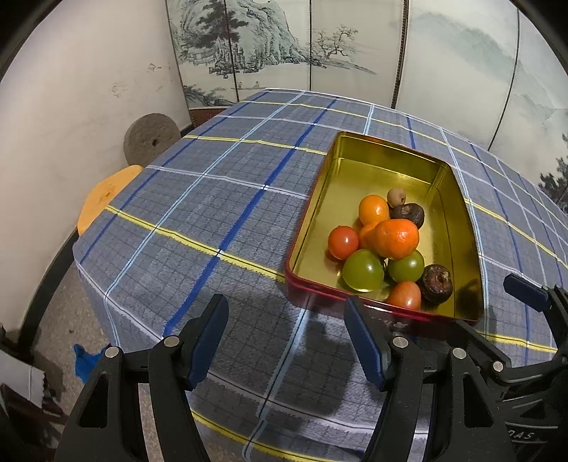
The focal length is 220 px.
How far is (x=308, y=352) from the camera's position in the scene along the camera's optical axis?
0.515 ft

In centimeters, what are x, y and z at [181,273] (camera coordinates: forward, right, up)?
(20.3, -10.5, -3.4)

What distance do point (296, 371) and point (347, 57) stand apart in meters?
1.104

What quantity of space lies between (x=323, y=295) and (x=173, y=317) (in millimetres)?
136

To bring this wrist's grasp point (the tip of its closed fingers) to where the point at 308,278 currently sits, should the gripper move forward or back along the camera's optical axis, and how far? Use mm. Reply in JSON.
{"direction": "forward", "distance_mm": 65}

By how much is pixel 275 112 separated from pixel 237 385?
0.499 m

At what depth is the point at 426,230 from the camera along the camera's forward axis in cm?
22.5

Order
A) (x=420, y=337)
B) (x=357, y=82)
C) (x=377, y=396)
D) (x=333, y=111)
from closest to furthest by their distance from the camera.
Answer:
(x=377, y=396) → (x=420, y=337) → (x=333, y=111) → (x=357, y=82)

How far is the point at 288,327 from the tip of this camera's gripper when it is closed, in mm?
55

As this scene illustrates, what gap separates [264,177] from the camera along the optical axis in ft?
0.937

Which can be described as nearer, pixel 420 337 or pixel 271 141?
pixel 420 337

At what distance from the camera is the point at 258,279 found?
19.7 cm

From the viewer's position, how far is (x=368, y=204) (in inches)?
8.30

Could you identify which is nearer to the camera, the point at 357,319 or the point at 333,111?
the point at 357,319

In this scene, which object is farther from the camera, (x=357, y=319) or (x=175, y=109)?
(x=175, y=109)

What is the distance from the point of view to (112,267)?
0.206 metres

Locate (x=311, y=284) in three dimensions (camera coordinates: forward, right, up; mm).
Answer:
(144, 18, -29)

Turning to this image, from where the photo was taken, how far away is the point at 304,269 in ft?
0.660

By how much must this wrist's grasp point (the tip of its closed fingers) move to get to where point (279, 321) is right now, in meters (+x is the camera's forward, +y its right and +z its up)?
(0.044, -0.004, -0.033)

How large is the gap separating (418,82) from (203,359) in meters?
0.998

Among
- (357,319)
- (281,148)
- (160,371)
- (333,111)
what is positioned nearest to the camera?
(160,371)

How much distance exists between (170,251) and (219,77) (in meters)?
1.396

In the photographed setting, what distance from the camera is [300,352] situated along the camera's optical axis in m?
0.157

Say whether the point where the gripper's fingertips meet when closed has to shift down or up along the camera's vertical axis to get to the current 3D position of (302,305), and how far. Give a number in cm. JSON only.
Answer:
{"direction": "down", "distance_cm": 1.9}

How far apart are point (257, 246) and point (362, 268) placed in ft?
0.345

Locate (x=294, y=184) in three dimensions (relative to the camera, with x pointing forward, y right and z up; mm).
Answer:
(275, 13, 72)

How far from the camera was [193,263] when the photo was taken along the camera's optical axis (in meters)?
0.210
